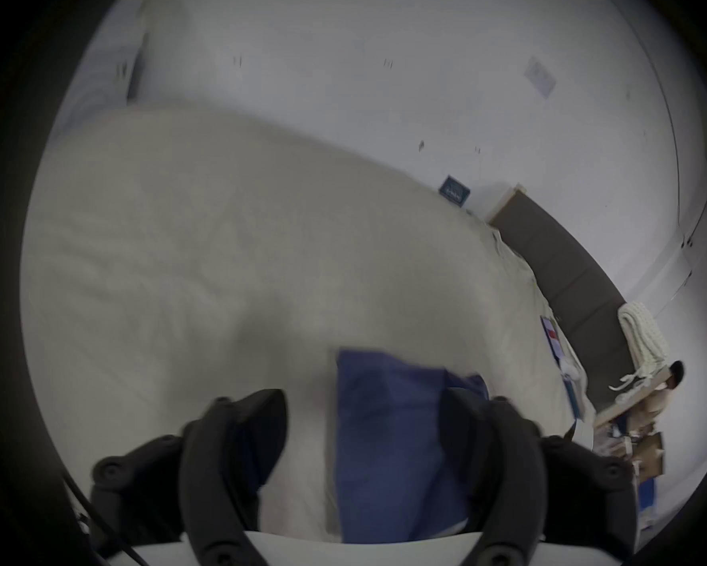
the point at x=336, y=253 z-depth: 32.0 cm
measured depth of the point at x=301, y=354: 20.0 cm
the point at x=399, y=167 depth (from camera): 103.0 cm
